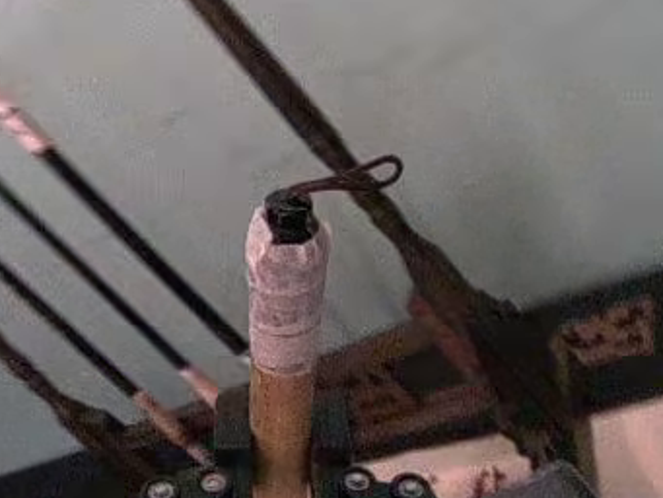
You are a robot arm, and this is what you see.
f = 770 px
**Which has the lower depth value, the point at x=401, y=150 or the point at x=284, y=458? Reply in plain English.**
The point at x=284, y=458 sits closer.

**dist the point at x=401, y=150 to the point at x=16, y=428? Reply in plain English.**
I get 0.547 m.

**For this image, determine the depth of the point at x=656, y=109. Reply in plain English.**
0.388 m or so.

